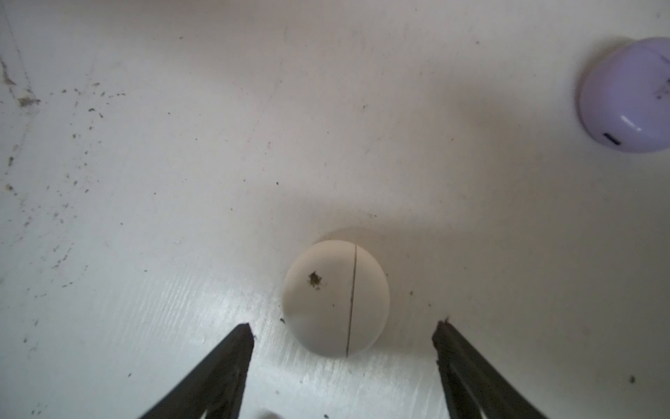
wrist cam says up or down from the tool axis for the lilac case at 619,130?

Needs to go up.

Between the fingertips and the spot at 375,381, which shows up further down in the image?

The spot at 375,381 is further down in the image.

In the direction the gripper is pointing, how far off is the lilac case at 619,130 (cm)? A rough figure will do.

Looks like 5 cm.

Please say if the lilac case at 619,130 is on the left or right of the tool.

Confirmed: right.

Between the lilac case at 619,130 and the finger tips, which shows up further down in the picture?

In the picture, the finger tips appear further down.

